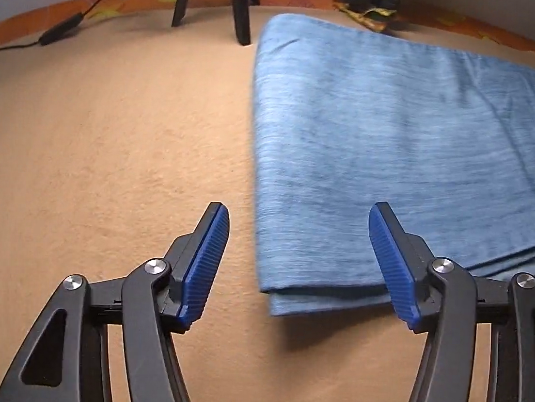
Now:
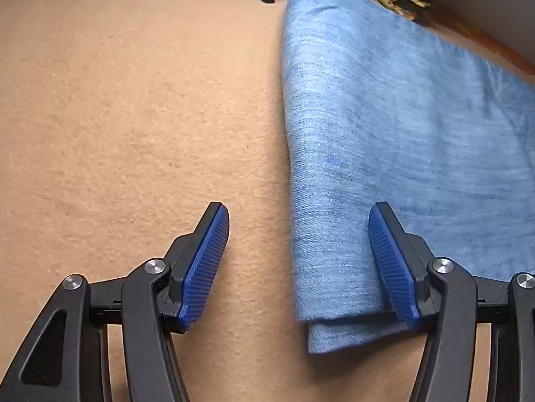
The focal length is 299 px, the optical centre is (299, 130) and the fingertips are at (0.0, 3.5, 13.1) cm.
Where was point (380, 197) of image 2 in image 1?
[332, 197]
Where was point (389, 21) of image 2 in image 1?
[353, 38]
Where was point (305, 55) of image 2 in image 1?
[266, 91]
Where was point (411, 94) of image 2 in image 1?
[374, 103]
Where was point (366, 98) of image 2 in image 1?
[324, 116]
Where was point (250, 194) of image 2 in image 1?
[235, 206]
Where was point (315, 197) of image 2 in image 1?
[267, 202]
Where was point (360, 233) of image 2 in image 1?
[309, 225]
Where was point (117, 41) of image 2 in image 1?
[126, 102]
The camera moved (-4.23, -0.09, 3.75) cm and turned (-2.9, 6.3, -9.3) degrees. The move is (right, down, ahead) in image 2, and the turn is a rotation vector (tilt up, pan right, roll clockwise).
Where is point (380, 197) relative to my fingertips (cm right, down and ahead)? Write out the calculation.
In image 1: (332, 197)
Lens distortion: small
With the camera's turn undone = (332, 197) rotated by (2.9, -6.3, 9.3) degrees = (289, 183)
Parallax in x = 289 - 380 = -91 px
Pixels from centre = 289 - 299 = -10 px
Depth = (focal length * move right - pixels from centre * move ahead) / parallax = (299 * (-4.23) - (-10) * 3.75) / (-91) = (-1264.77 - (-37.5)) / (-91) = -1227.27 / (-91) = 13.5 cm
Right of the camera ~ 3.8 cm
Down from the camera ~ 3.1 cm
Offset = (right, down, depth) - fingertips = (3.8, 3.1, 13.5) - (0.0, 3.5, 13.1) = (3.8, -0.4, 0.4) cm
If I closed now, would that point be between the fingertips? maybe
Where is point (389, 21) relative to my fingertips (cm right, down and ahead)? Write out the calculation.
In image 1: (353, 38)
Lens distortion: too large to triangulate
Estimated depth ~ 23.9 cm
Right of the camera ~ 7.8 cm
Down from the camera ~ -9.5 cm
Offset = (right, down, depth) - fingertips = (7.8, -9.5, 23.9) - (0.0, 3.5, 13.1) = (7.8, -13.0, 10.8) cm
If I closed now, would that point be between the fingertips? no
